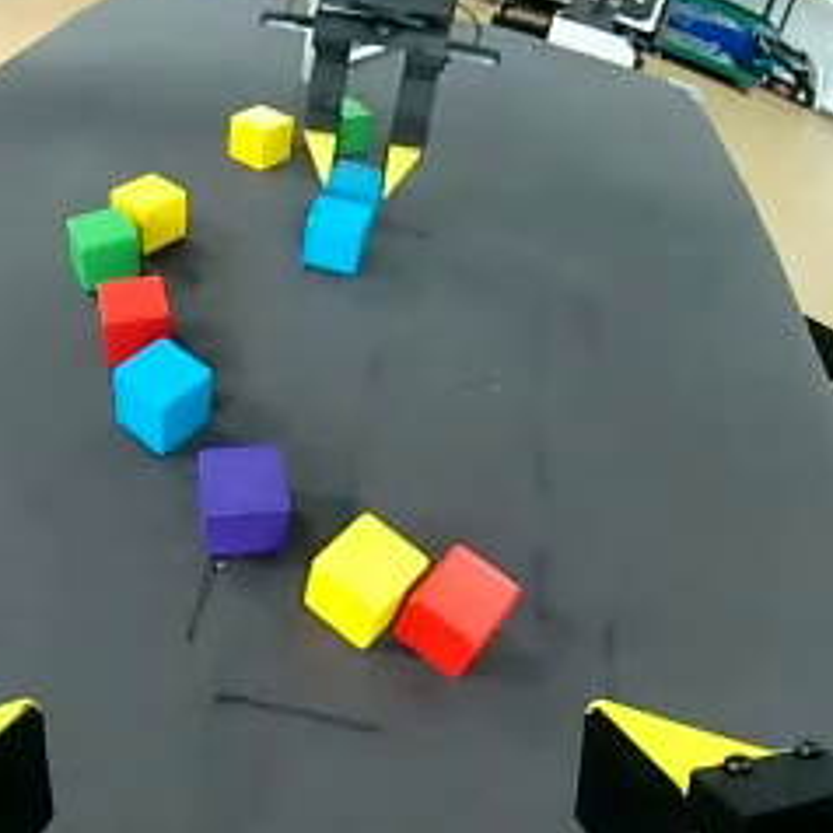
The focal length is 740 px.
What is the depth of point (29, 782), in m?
0.099
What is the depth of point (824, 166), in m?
2.751
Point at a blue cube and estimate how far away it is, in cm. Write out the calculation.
Position in the image: (159, 383)
Edges: (129, 362), (198, 431)
Apparent size = √((198 - 129)² + (431 - 362)²) = 98 px
Actual size ≈ 4.1 cm
Depth = focal length × actual size / apparent size = 740 × 4.1 / 98 = 31.0 cm
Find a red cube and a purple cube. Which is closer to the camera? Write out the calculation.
Red cube: at (446, 621), depth ≈ 24.2 cm
Purple cube: at (243, 477), depth ≈ 26.7 cm
Depths: 24.2 < 26.7
Closer to the camera: red cube
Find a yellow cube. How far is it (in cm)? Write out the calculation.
Position in the image: (362, 575)
Edges: (327, 625), (396, 533)
Apparent size = √((396 - 327)² + (625 - 533)²) = 115 px
Actual size ≈ 4.2 cm
Depth = focal length × actual size / apparent size = 740 × 4.2 / 115 = 27.0 cm
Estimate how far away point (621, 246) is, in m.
0.465
